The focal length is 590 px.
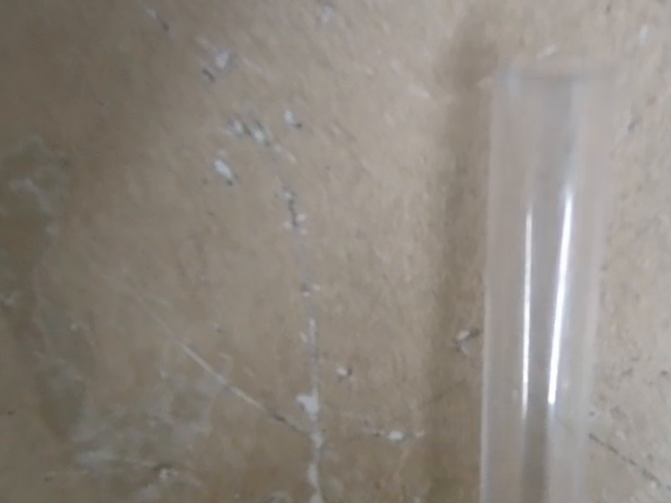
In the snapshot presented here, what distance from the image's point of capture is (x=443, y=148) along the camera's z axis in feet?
0.27

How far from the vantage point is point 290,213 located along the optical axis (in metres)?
0.09

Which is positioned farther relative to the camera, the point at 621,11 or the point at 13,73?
the point at 13,73

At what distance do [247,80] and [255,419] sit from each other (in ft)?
0.15

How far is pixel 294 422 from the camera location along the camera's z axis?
96 millimetres

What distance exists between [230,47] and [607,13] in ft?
0.17

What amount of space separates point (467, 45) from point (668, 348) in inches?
1.89

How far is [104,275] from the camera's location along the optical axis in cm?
10.5

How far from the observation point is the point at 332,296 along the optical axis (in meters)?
0.09

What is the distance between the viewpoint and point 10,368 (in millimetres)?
113

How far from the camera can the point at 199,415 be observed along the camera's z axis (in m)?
0.10

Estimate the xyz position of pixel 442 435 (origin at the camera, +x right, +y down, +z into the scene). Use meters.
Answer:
(0.016, 0.026, 0.087)

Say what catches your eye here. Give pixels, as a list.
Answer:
- bare tube (533, 325)

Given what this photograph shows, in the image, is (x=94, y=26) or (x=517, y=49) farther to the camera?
(x=94, y=26)

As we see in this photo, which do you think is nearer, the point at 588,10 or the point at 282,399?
the point at 588,10

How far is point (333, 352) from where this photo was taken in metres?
0.09

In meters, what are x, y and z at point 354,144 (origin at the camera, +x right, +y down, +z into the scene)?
(0.004, -0.014, 0.088)

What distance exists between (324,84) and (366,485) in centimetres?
5.6
